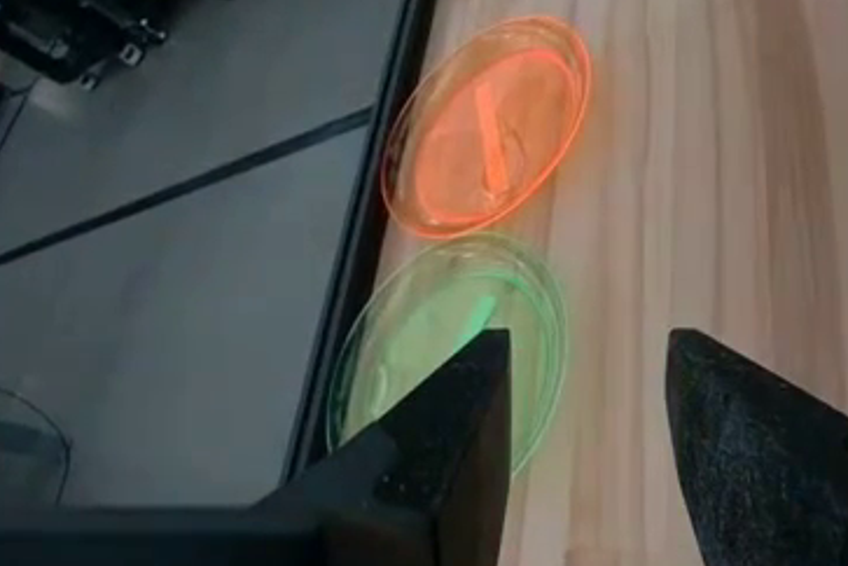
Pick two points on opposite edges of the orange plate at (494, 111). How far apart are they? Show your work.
Physical size ≈ 16.2 cm
Opposite edges: (395, 218), (579, 35)
Size in the image = sqrt((579 - 395)^2 + (218 - 35)^2) = 260 px
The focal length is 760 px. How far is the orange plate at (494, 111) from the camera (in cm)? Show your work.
Depth = focal length * physical size / size in the image = 760 * 16.2 / 260 = 47.4 cm
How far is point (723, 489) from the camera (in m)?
0.08
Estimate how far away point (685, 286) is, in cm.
34.2
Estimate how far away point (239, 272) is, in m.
2.24
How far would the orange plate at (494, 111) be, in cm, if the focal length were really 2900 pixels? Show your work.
Depth = focal length * physical size / size in the image = 2900 * 16.2 / 260 = 180.7 cm
